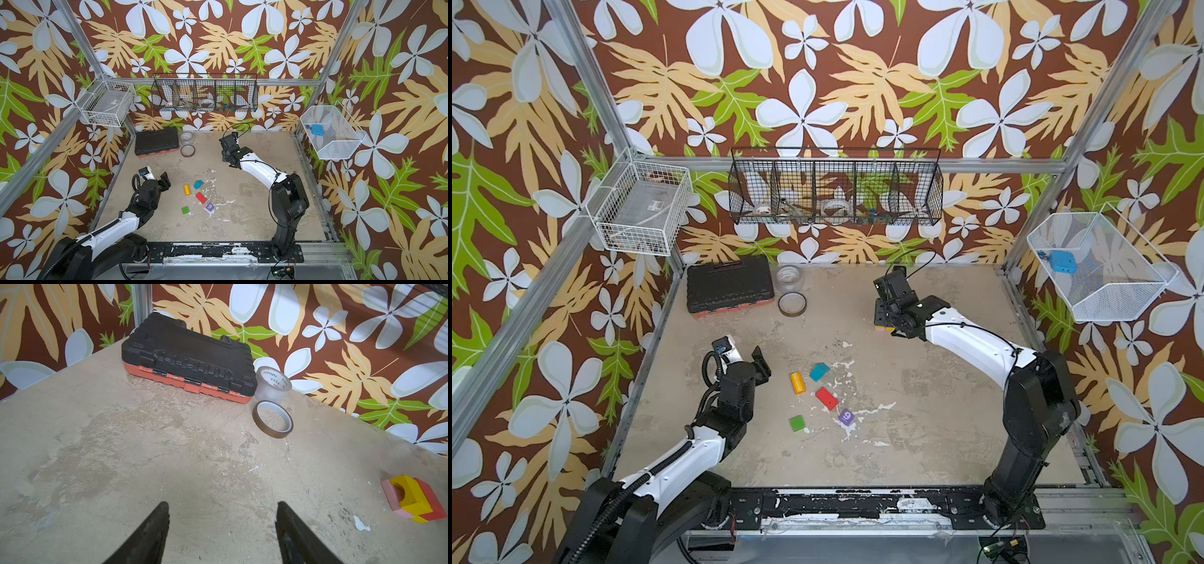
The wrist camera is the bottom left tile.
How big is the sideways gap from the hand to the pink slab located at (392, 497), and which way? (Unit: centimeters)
Estimate: 33.8 cm to the right.
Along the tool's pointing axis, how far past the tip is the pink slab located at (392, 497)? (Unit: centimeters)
About 15.0 cm.
